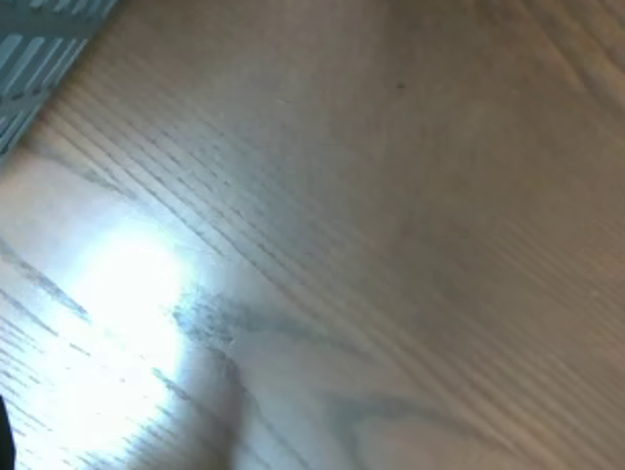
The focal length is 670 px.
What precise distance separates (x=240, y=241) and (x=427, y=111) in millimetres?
119

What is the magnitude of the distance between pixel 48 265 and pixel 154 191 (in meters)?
0.070

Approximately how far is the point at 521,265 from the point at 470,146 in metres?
0.071

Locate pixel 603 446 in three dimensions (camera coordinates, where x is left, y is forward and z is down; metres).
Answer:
(-0.167, 0.384, 0.121)

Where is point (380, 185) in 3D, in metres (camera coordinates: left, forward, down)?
(-0.036, 0.351, -0.026)

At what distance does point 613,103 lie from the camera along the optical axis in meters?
0.343

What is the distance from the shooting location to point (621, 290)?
1.197 feet

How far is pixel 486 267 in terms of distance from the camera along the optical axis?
14.21 inches

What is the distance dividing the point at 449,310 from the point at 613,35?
0.169 meters

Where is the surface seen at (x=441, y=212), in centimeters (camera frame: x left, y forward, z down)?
(-6.9, 35.4, -1.2)

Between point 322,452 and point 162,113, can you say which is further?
point 322,452

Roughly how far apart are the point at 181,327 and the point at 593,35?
0.266m

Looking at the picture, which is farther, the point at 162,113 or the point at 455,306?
the point at 455,306

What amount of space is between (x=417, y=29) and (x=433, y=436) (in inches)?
8.78

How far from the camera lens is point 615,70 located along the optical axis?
340 millimetres

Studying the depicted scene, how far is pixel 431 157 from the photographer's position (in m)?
0.348

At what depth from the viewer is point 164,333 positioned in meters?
0.365

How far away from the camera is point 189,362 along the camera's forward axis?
36.9 cm

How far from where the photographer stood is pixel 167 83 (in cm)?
33.8

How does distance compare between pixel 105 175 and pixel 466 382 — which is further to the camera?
pixel 466 382

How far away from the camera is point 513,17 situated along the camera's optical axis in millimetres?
334
